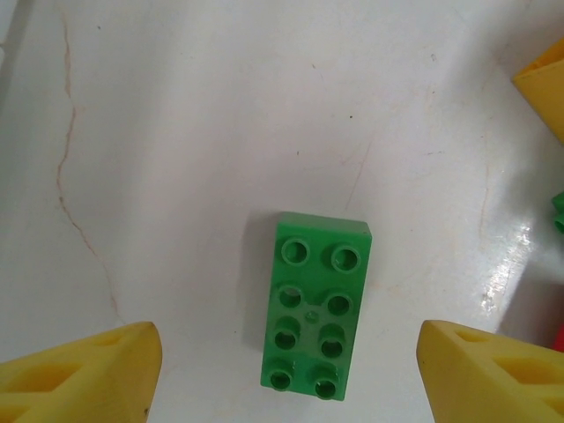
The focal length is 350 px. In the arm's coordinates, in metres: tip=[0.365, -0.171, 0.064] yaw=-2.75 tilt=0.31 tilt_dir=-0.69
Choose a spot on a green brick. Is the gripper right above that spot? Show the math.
Green brick: at (322, 253)
Where the gripper would land: (299, 299)
Error right in the image: about 0.008 m
Error up in the image: about 0.017 m
Image right, in the arm's axes = (cos(yaw), sin(yaw)) = (cos(-2.75), sin(-2.75)) = (-0.924, -0.382)
Image up, in the arm's axes = (-sin(yaw), cos(yaw)) = (0.382, -0.924)
Move = error right * image right + error up * image up = 0.008 * (-0.924, -0.382) + 0.017 * (0.382, -0.924) = (-0.001, -0.019) m
New position = tip + move = (0.365, -0.171) + (-0.001, -0.019) = (0.364, -0.190) m
Distance to move = sqrt((-0.001)^2 + (-0.019)^2) = 0.019 m
Lined up (within 0.02 m)? 0.019 < 0.02, so yes
